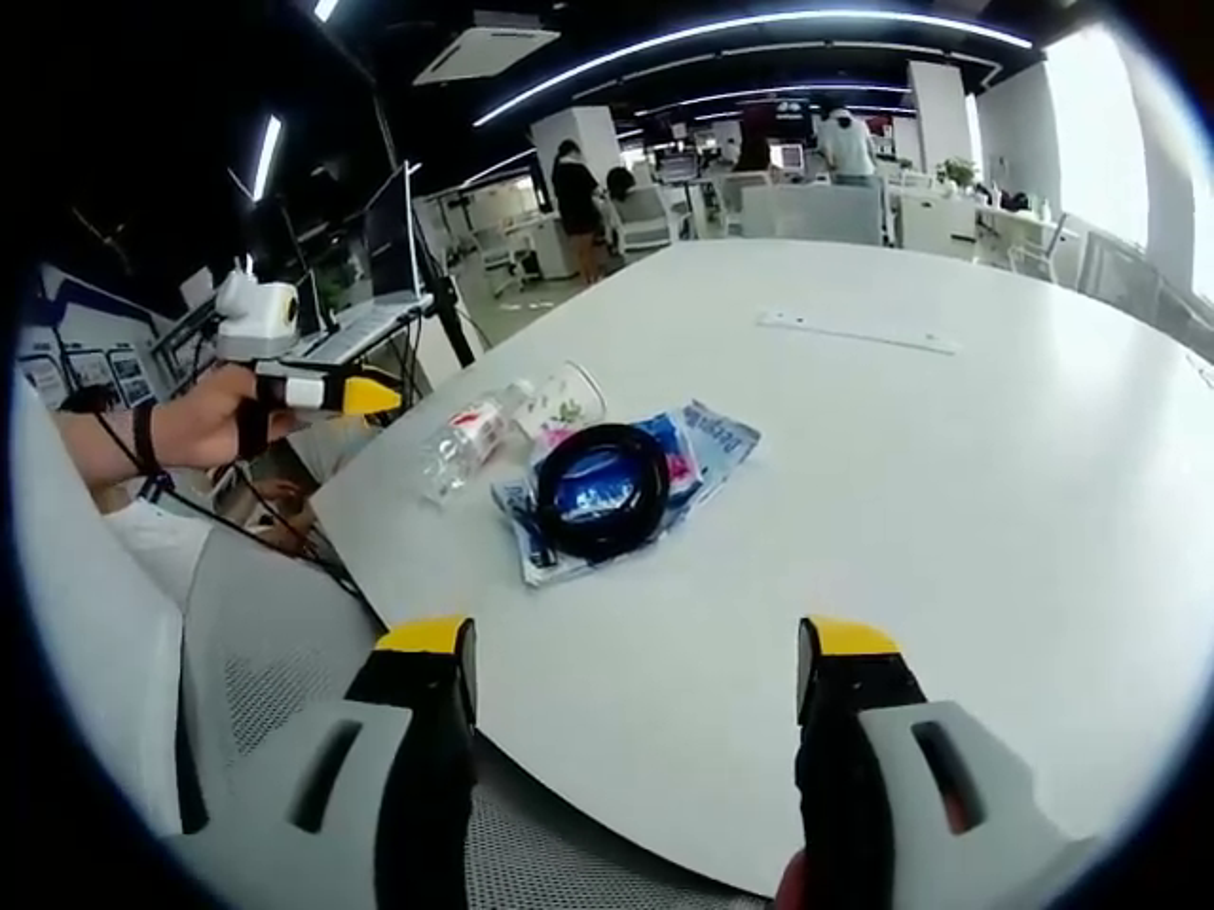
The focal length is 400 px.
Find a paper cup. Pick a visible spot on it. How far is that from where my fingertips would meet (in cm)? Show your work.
Where the fingertips would meet: pixel (659, 607), depth: about 12.8 cm
Paper cup: pixel (566, 402), depth: about 37.9 cm
Forward = object depth - fingertip depth = 37.9 - 12.8 = 25.1 cm
Right of the fingertips: about -6.8 cm
Down from the fingertips: about -9.5 cm
Distance = sqrt(forward^2 + right^2 + down^2) = sqrt(25.1^2 + (-6.8)^2 + (-9.5)^2) = 27.7 cm
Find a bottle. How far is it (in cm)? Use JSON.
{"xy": [461, 446], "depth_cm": 38.3}
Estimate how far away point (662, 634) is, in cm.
22.9
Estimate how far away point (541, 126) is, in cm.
437.9
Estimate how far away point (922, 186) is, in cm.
253.2
